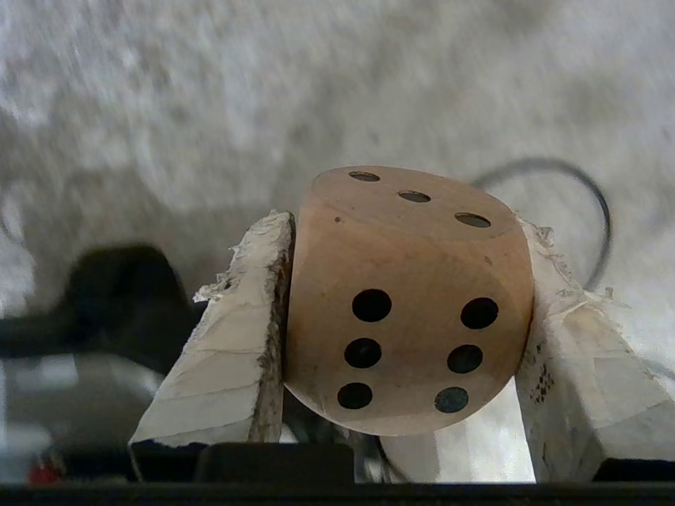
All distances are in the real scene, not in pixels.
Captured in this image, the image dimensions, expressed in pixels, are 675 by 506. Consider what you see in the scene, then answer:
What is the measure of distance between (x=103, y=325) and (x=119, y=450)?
0.103 metres

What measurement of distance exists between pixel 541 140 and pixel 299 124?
0.854 ft

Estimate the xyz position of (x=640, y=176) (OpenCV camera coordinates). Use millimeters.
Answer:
(330, -84, 476)

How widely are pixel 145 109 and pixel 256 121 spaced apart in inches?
4.91

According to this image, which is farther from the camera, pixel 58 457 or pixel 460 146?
pixel 460 146

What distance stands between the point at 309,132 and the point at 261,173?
0.074m

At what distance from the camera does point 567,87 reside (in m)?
0.449

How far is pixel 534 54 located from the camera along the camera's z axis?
440 millimetres

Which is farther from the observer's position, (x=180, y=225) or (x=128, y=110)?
(x=180, y=225)

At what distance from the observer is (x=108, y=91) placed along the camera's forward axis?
504 mm

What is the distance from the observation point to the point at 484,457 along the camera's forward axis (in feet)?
2.177

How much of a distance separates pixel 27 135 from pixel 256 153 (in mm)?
270

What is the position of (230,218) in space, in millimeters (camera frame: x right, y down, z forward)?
(-127, -42, 552)

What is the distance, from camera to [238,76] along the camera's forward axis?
48.2 centimetres

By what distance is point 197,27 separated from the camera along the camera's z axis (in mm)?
467

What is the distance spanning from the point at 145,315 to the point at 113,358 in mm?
50

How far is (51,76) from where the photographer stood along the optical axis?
1.656ft

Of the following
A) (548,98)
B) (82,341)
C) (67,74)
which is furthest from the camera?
(67,74)

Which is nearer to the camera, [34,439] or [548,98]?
[34,439]

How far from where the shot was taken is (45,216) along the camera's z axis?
0.580 metres

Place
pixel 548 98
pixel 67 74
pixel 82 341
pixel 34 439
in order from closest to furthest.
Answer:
pixel 82 341 < pixel 34 439 < pixel 548 98 < pixel 67 74

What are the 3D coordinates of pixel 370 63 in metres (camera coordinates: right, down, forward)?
(0.034, -0.194, 0.462)

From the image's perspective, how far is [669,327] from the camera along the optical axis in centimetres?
55.2
